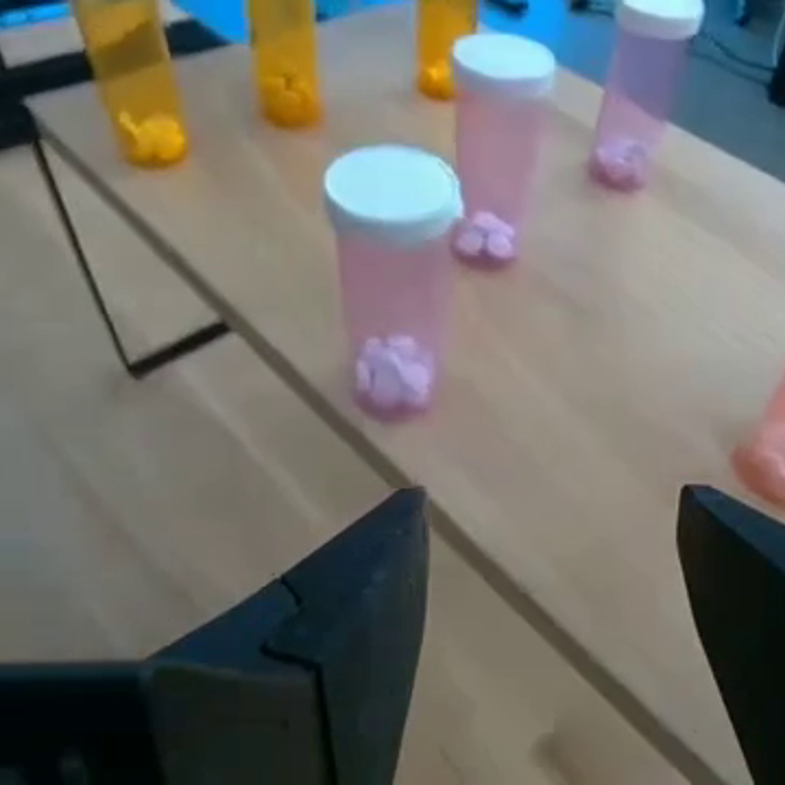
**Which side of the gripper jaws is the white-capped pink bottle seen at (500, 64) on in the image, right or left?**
left

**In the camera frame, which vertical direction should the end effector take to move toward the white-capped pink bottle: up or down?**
up

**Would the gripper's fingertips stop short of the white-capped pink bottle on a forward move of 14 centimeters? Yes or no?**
no

